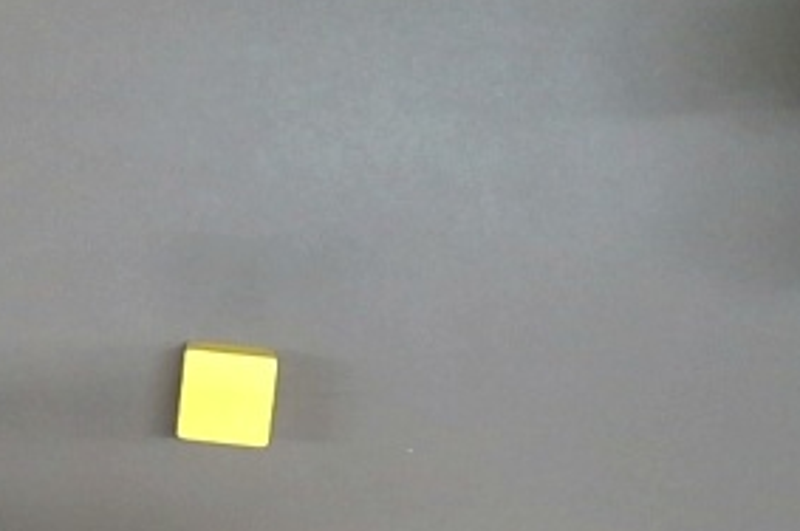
Question: Looking at the picture, what's the actual width of the yellow block at pixel (x=227, y=382)? I need it in cm.
Answer: About 4.8 cm across.

Question: What distance is the yellow block at pixel (x=227, y=382) from the camera at? I need it in cm.
Answer: Depth: 58.7 cm.

